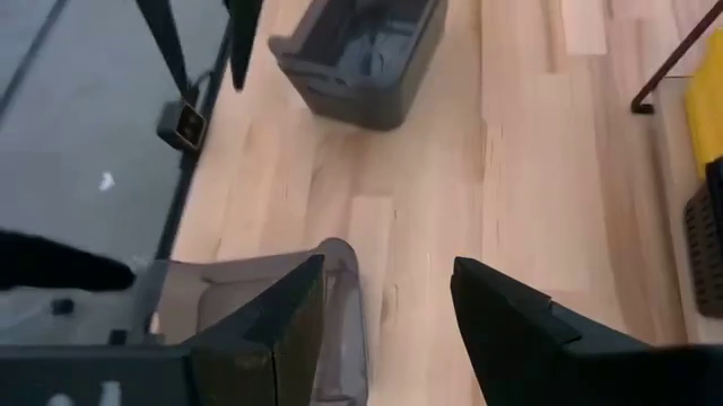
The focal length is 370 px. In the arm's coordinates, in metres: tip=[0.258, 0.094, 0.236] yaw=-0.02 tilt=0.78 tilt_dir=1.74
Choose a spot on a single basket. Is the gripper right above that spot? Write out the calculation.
Single basket: at (345, 327)
Where the gripper would land: (420, 331)
Error right in the image ~ -0.071 m
Error up in the image ~ 0.004 m
Image right, in the arm's axes = (cos(yaw), sin(yaw)) = (cos(-0.02), sin(-0.02)) = (1.000, -0.020)
Image up, in the arm's axes = (-sin(yaw), cos(yaw)) = (0.020, 1.000)
Move = error right * image right + error up * image up = -0.071 * (1.000, -0.020) + 0.004 * (0.020, 1.000) = (-0.071, 0.005) m
Goal = tip + move = (0.258, 0.094) + (-0.071, 0.005) = (0.187, 0.099) m
Distance to move = sqrt((-0.071)**2 + 0.005**2) = 0.071 m
Lined up (within 0.02 m)? 0.071 >= 0.02, so no
